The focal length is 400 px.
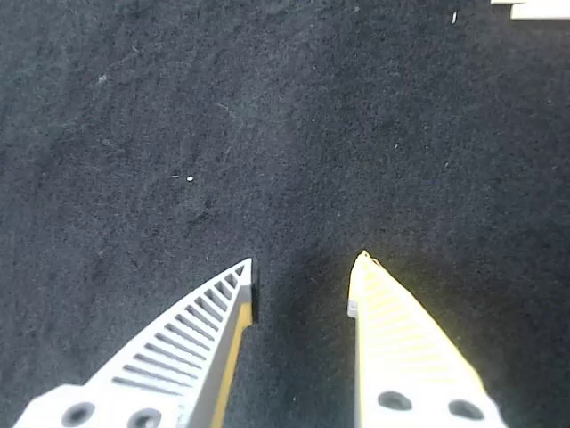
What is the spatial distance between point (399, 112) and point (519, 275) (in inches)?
2.63

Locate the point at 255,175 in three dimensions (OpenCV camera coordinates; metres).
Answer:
(-0.008, -0.013, 0.154)

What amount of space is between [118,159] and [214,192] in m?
0.046

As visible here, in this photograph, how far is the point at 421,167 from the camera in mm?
141

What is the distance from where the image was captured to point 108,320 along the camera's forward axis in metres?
0.160

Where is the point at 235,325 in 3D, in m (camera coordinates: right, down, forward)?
(-0.011, 0.032, 0.110)

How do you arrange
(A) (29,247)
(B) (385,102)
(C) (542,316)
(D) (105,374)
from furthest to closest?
(A) (29,247) > (B) (385,102) > (C) (542,316) > (D) (105,374)

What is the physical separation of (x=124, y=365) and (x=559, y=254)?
131mm

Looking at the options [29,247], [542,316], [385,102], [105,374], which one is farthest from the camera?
[29,247]

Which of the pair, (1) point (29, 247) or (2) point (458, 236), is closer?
(2) point (458, 236)

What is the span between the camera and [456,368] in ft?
0.266

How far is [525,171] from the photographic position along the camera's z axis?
0.134m

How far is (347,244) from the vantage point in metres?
0.143

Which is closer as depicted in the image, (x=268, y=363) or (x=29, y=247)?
(x=268, y=363)

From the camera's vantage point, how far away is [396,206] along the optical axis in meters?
0.141

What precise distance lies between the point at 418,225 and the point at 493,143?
0.037 m

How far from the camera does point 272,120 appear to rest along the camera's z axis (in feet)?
0.511

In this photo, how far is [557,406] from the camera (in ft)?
0.402

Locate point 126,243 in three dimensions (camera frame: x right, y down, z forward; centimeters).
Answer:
(-6.0, 1.4, 16.3)

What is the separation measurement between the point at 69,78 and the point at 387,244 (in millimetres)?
153

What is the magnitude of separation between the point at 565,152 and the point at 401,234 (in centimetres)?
5.8

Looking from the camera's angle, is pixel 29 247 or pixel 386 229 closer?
pixel 386 229

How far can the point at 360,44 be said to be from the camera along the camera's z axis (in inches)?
5.99
